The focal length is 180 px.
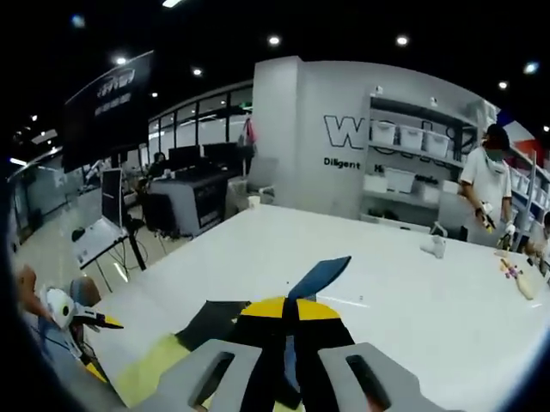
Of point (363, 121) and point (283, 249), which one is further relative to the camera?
point (363, 121)

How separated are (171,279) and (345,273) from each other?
1.923 ft

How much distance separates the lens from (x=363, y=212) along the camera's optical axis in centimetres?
243.9

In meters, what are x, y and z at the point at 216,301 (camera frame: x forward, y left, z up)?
(0.431, 0.189, -0.237)

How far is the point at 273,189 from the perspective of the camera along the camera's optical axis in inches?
91.20

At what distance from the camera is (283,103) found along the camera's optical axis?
2206 millimetres

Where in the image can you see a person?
(485, 184)

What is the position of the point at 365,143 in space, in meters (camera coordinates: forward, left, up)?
(1.691, -0.847, 0.753)

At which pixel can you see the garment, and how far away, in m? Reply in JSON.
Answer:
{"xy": [316, 276], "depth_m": 0.132}

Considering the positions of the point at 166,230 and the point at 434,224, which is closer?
the point at 434,224

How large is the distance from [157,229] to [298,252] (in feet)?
8.360

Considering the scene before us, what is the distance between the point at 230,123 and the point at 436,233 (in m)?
3.998

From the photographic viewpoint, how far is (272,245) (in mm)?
730

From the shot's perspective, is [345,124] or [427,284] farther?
[345,124]

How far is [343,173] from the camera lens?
8.152 feet

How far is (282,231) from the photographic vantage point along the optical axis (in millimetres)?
851

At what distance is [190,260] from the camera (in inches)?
23.51

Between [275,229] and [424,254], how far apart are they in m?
0.726

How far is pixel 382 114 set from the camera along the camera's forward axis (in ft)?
6.426
